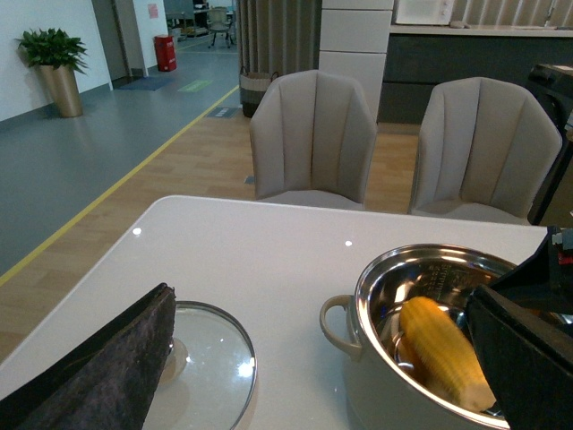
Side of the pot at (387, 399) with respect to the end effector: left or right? right
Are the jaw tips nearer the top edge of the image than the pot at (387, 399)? yes
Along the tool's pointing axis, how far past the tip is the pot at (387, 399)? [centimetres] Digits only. 12.6
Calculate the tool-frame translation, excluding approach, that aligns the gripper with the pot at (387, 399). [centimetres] right by 8.6, then down by 24.0
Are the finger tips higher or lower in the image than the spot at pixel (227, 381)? higher
